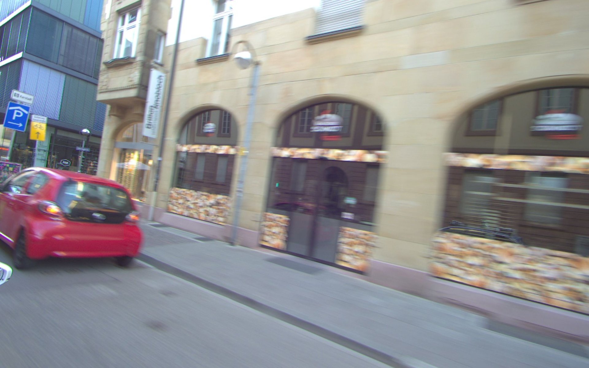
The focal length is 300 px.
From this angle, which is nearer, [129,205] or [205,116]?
[129,205]

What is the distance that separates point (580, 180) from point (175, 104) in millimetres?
10391

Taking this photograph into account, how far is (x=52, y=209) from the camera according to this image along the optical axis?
14.2 feet

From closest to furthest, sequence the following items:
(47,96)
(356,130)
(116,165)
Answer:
(356,130)
(116,165)
(47,96)

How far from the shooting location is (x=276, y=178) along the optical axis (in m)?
8.11

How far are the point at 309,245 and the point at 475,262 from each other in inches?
129

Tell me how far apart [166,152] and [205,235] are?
11.1 feet

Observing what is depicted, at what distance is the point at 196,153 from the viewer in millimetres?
9513

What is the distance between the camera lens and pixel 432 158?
5.52m

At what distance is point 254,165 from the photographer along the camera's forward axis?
786 cm

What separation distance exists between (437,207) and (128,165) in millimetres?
11279

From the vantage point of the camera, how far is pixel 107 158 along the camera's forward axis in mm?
12357

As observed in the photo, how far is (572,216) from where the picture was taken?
8029 millimetres

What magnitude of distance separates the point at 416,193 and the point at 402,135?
1.11 meters

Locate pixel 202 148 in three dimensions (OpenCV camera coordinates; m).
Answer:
(-2.89, -1.32, 9.40)

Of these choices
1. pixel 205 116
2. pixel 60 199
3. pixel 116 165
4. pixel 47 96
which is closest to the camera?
pixel 60 199

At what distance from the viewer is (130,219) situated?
5256 mm

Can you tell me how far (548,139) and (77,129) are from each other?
1011 inches

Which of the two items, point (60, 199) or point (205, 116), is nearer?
point (60, 199)

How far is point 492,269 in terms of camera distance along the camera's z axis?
5019 millimetres

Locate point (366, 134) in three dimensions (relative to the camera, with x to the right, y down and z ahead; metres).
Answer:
(2.22, -1.75, 9.58)

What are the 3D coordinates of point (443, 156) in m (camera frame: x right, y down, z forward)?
(2.66, -0.62, 5.44)

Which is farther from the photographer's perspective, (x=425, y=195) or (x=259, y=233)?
(x=259, y=233)
